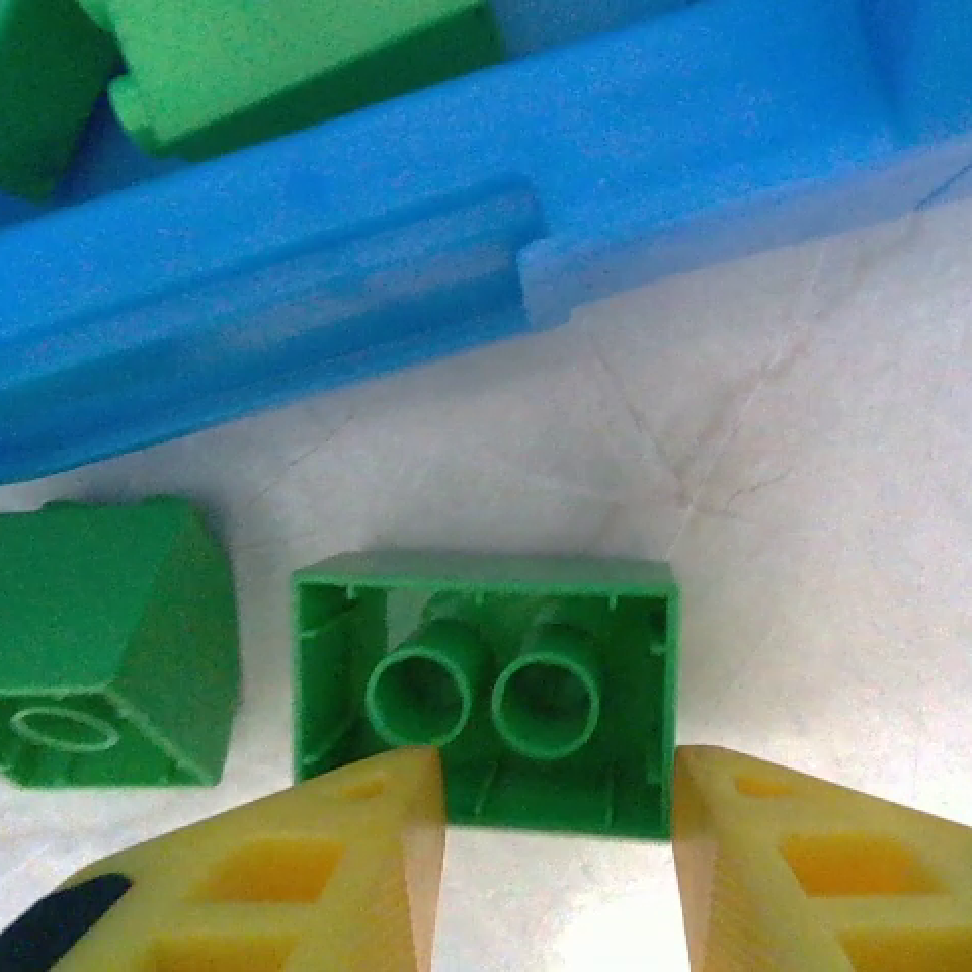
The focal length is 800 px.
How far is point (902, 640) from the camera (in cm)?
11.4
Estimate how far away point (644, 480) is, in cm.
11.6
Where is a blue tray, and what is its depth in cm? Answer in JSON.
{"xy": [667, 136], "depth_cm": 5.8}
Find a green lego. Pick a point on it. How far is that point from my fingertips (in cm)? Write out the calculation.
Where the fingertips would meet: at (556, 789), depth ≈ 9.3 cm
Green lego: at (77, 663), depth ≈ 9.4 cm
Ahead = object depth − fingertip depth = 9.4 − 9.3 = 0.1 cm
Right of the fingertips ≈ -5.7 cm
Down from the fingertips ≈ -1.4 cm
Total distance = √(ahead² + right² + down²) = √(0.1² + (-5.7)² + (-1.4)²) = 5.9 cm
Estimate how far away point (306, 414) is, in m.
0.120
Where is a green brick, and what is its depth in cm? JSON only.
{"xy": [225, 75], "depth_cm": 8.2}
